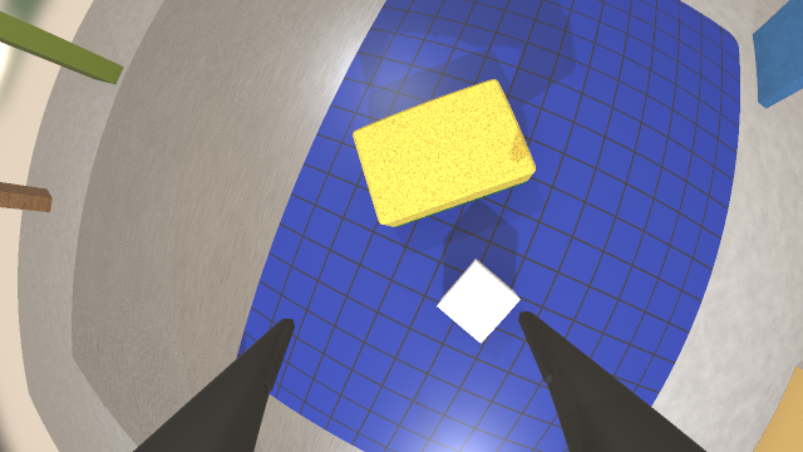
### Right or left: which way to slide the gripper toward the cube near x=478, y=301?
Easy: right.

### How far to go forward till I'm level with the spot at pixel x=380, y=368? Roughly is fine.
7 cm ahead.

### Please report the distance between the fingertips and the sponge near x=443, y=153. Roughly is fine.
The gap is 10 cm.

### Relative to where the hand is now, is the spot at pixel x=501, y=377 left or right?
Looks like right.

